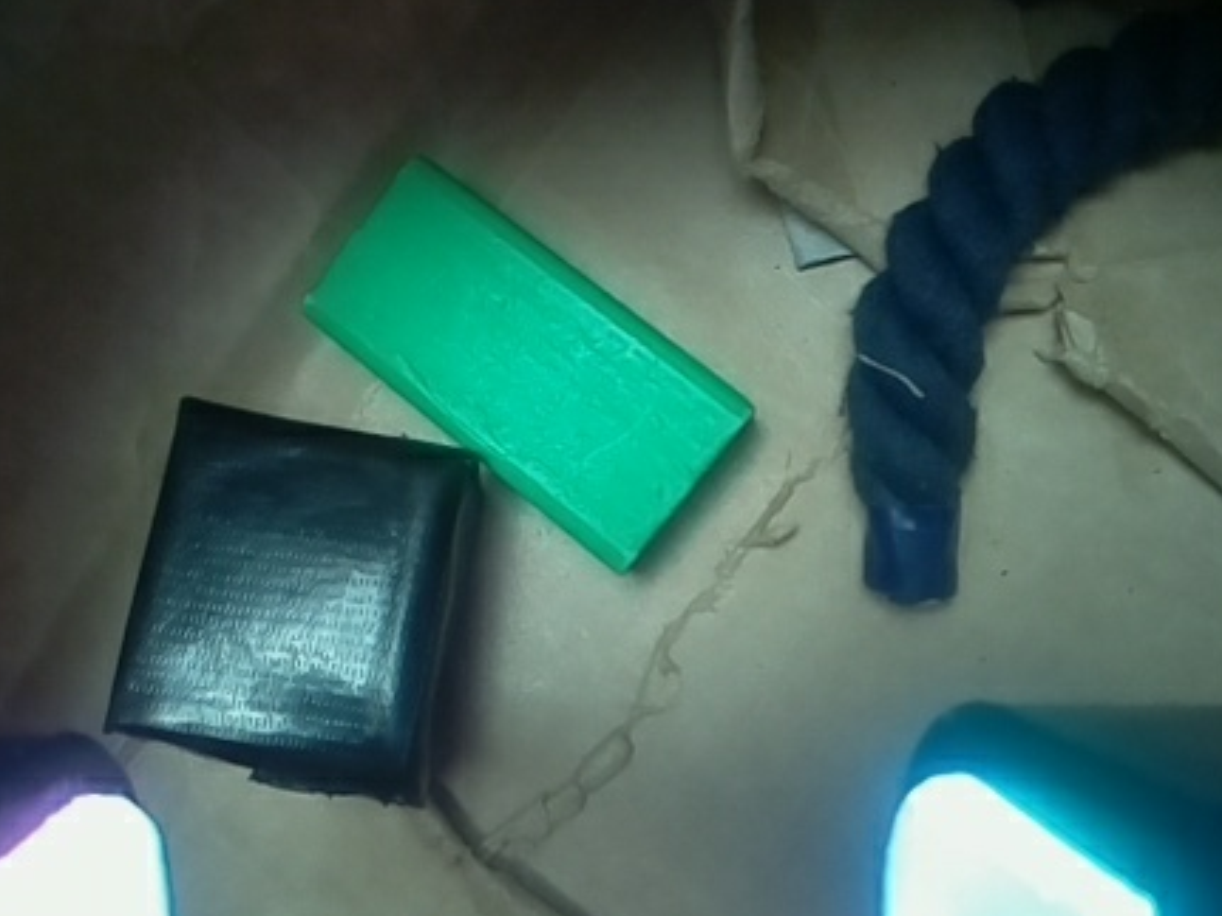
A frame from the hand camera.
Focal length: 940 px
estimated width of the green block @ (534, 358):
1.1 in
the black box @ (299, 594) to the green block @ (534, 358) dist:
1.8 in
length of the green block @ (534, 358):
2.4 in
